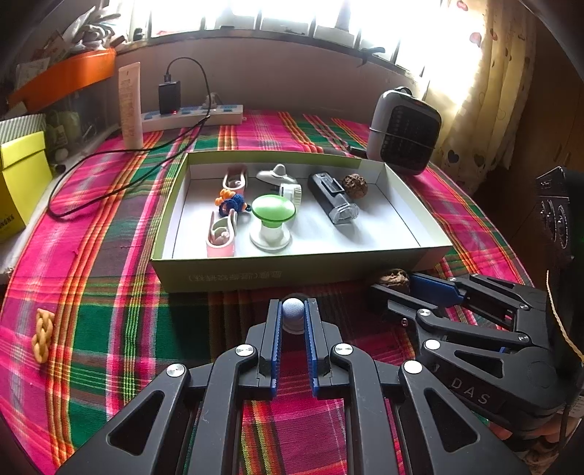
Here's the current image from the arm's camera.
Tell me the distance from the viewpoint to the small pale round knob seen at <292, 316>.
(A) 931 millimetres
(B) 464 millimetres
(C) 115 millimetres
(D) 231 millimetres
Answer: C
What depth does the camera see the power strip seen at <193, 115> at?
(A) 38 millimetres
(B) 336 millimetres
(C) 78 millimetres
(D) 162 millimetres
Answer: B
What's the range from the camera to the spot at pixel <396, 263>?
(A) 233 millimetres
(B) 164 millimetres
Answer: B
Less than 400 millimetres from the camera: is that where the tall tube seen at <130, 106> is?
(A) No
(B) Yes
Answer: B
